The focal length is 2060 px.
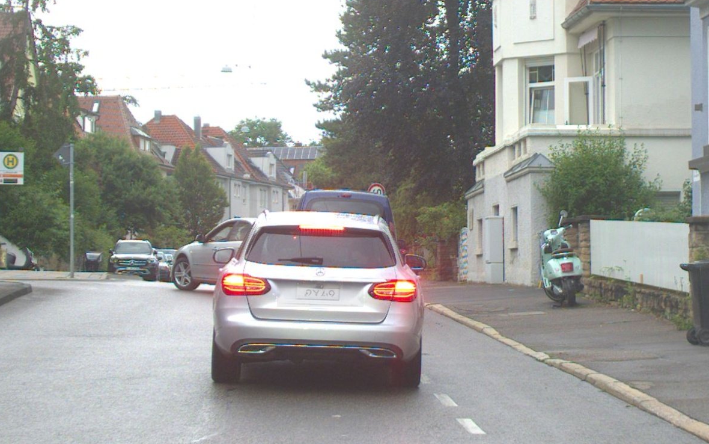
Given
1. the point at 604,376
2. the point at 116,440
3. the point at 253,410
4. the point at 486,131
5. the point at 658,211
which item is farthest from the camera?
the point at 486,131

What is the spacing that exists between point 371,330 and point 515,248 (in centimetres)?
2747

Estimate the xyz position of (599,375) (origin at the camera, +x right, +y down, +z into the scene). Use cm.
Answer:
(223, 138, 1865)

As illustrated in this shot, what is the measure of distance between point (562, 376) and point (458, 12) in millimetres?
33604

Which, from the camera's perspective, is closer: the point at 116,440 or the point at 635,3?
the point at 116,440

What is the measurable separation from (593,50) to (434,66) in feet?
33.5

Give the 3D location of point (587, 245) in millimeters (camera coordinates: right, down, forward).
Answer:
(3584, 356, 31595)

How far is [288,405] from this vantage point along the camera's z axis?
15845 millimetres

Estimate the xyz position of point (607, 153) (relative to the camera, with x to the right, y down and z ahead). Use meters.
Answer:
(4.82, -1.29, 39.15)

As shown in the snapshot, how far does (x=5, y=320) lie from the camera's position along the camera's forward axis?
2584 centimetres

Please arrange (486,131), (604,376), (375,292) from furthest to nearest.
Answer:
1. (486,131)
2. (604,376)
3. (375,292)

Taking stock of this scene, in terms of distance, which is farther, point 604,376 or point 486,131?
point 486,131

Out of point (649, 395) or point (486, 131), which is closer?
point (649, 395)

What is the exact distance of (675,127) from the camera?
40492 millimetres

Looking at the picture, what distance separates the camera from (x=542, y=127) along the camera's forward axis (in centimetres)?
4067

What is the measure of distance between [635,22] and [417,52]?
47.3 ft

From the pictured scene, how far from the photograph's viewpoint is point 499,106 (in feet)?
174

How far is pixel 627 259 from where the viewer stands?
32.3 m

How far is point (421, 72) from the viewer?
172ft

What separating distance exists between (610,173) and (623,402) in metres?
22.8

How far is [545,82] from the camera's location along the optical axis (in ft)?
145

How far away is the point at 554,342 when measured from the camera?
23.9 m

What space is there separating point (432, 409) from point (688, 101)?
25967mm
